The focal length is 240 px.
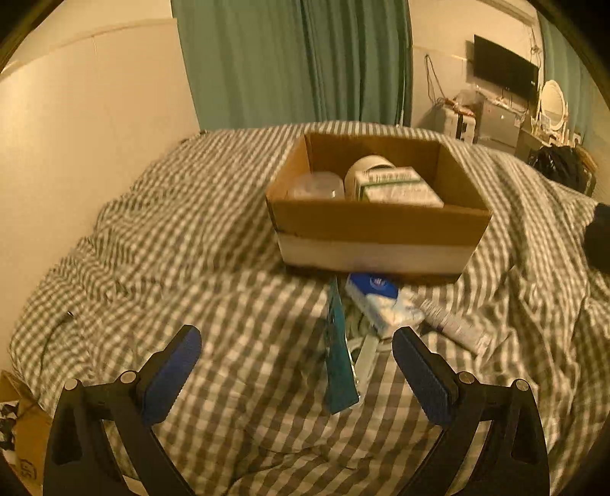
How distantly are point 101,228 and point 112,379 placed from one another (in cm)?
31.9

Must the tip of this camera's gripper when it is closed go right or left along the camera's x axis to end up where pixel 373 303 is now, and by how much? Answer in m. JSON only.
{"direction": "right", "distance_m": 0.069}

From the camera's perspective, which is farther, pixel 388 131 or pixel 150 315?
pixel 388 131

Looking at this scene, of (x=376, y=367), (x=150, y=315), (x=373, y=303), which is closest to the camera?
(x=376, y=367)

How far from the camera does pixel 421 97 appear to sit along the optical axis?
148.4 cm

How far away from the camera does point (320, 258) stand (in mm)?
239

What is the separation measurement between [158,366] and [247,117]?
48.05 inches

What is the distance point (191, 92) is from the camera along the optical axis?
62.3 centimetres

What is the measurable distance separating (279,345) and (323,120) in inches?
91.35

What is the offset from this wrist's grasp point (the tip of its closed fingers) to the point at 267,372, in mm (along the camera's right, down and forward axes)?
(-25, 64, 60)

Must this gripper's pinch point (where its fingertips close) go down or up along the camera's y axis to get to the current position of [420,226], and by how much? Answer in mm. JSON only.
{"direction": "up", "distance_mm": 65}

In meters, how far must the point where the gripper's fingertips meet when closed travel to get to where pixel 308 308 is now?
0.103

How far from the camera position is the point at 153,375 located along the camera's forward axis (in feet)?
0.209

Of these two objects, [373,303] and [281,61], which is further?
[281,61]

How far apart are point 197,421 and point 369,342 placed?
17.2cm

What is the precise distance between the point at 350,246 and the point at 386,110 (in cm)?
227.3

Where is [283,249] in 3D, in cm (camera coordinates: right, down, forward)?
(-1.3, -1.2, 24.5)

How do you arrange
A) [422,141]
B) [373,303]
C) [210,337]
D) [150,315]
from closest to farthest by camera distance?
[373,303]
[210,337]
[150,315]
[422,141]

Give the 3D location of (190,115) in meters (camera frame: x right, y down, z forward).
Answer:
(-0.357, -0.492, 0.621)

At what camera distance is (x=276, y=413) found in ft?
0.564

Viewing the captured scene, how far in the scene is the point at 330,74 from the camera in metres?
1.645

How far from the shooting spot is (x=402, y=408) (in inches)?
5.42

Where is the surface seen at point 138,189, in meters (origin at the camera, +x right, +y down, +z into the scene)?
(-0.382, -0.175, 0.459)

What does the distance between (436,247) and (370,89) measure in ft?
7.383

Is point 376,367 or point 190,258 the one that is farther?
point 190,258

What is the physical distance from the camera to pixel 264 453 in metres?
0.154

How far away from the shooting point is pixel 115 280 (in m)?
0.297
